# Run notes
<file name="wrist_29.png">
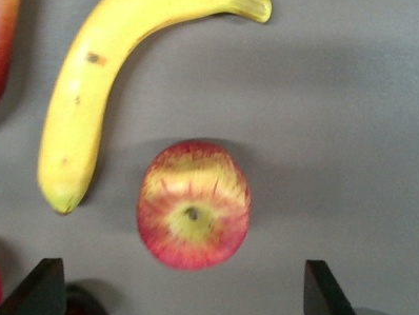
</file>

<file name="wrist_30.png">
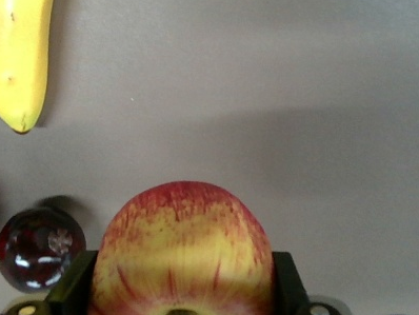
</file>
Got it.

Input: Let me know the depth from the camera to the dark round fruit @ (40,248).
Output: 11.0 in
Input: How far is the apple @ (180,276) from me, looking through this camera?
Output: 4.9 in
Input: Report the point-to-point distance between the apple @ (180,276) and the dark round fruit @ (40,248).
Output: 7.4 in
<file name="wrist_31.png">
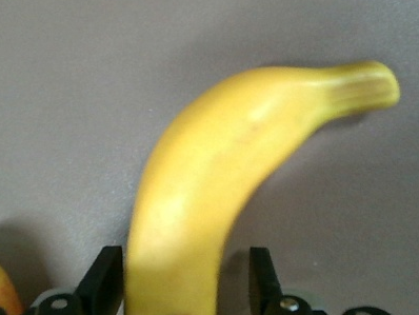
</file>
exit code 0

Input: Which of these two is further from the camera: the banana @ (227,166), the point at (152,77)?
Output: The point at (152,77)
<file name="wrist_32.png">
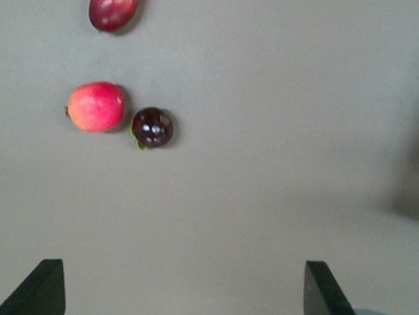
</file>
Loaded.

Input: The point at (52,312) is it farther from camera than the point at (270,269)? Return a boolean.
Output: False
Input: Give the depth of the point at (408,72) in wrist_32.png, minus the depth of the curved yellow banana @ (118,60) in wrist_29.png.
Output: 13.5 in
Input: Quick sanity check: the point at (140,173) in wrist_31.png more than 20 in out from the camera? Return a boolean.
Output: False
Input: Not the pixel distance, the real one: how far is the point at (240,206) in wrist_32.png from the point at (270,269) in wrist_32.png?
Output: 4.2 in
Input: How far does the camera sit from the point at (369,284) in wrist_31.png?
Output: 6.3 in
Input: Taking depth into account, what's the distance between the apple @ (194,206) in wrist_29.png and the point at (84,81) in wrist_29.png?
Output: 3.8 in
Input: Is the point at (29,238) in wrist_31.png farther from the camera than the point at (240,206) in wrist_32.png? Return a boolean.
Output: False
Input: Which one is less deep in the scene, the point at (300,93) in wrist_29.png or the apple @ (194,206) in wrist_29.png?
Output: The apple @ (194,206) in wrist_29.png
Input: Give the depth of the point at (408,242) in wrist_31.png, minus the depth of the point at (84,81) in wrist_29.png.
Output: -3.1 in
